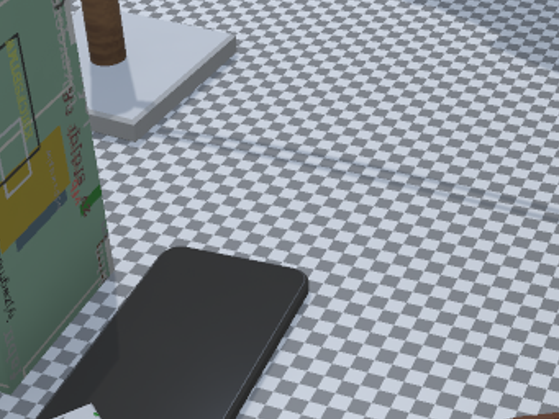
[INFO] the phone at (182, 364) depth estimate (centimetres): 54.8
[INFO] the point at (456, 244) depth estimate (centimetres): 61.8
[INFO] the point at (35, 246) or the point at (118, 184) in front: point at (35, 246)
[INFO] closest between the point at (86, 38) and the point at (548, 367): point at (548, 367)
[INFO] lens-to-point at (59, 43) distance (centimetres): 53.2
